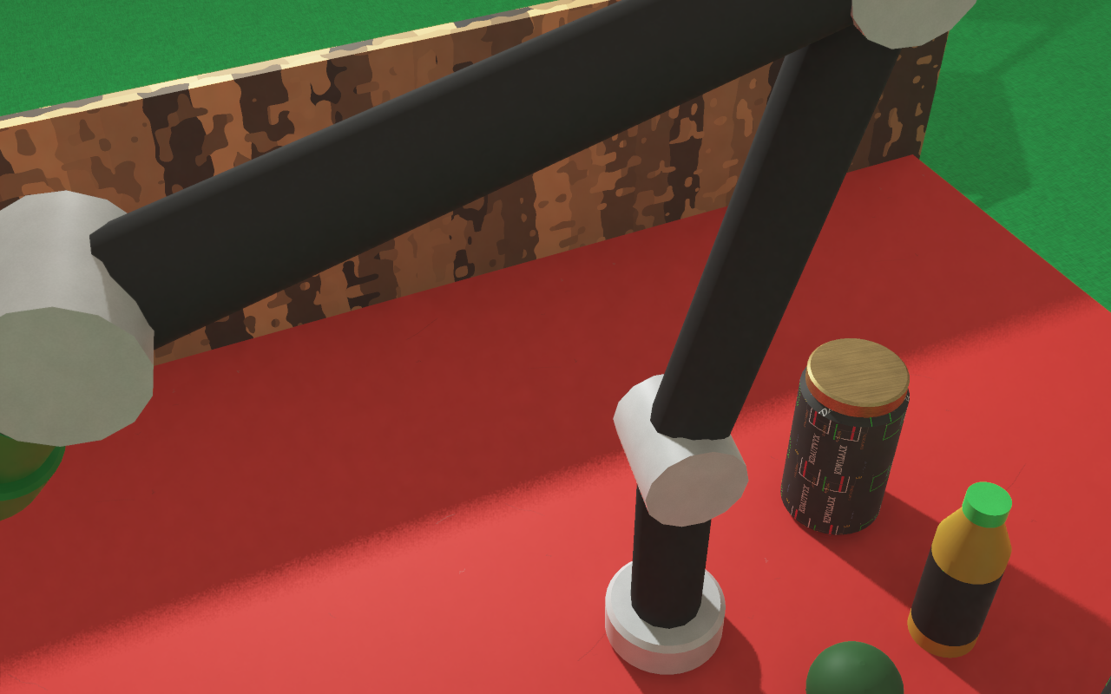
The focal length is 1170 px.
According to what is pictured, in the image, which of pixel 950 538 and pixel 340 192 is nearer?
pixel 340 192

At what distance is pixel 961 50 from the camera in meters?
3.377

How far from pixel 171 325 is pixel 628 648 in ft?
1.663

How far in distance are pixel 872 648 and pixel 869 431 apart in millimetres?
160

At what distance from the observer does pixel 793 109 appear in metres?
0.595

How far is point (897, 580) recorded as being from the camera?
3.045 feet

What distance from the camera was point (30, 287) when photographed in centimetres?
41.7

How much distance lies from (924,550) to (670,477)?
0.332m

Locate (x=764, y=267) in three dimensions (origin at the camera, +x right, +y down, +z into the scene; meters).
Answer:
(0.115, -0.044, 0.645)

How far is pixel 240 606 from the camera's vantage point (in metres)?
0.915

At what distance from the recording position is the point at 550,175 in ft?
3.879

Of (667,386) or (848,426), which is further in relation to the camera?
(848,426)

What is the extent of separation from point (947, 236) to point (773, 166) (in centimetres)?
72.4

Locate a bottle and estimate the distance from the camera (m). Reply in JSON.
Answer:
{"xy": [962, 572], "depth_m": 0.812}

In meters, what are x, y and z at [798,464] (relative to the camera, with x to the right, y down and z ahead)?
(0.194, 0.094, 0.933)

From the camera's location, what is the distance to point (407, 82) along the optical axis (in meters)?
1.049

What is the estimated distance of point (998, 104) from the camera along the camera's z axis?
3.150m

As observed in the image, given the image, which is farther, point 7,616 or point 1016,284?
point 1016,284
